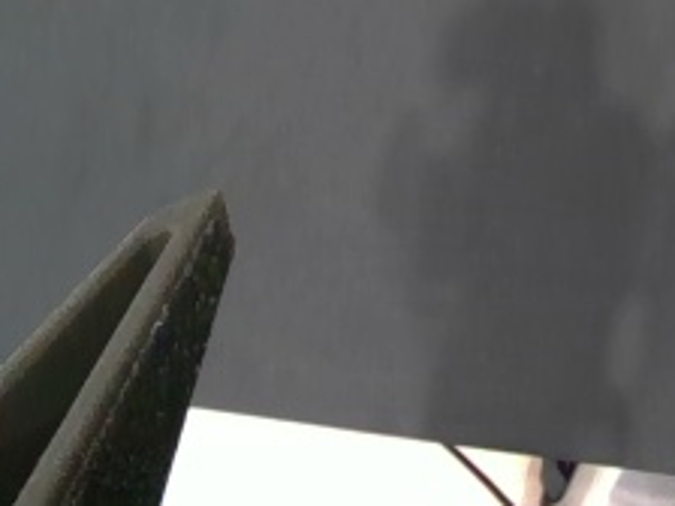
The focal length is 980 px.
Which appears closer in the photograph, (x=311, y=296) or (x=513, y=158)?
(x=513, y=158)

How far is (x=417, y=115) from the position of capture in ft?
1.266

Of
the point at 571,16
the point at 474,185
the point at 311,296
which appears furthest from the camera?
the point at 311,296

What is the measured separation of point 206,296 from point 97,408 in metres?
0.033

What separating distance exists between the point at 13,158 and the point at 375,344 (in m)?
0.165

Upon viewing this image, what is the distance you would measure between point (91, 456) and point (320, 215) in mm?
320

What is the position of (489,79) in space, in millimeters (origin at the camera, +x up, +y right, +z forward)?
(67, 60, 376)

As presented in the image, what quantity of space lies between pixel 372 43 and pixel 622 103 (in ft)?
0.326

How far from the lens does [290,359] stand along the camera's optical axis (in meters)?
0.426

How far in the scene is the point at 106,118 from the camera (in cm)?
41.3

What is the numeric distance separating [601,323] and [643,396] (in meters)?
0.037

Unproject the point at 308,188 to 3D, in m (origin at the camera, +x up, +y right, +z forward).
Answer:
(0.026, -0.010, 0.403)

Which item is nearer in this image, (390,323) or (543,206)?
(543,206)

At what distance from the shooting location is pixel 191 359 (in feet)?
0.385

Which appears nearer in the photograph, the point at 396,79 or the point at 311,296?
the point at 396,79

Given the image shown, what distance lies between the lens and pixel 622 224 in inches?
14.94

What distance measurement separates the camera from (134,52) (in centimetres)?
40.3

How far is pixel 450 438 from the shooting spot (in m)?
0.420

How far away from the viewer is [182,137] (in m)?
0.408

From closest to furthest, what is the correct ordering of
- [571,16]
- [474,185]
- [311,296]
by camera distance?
[571,16] → [474,185] → [311,296]

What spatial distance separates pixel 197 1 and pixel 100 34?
0.135ft

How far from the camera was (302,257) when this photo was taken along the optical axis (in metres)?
0.412

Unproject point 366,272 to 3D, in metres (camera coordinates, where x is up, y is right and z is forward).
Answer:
(-0.008, 0.013, 0.408)
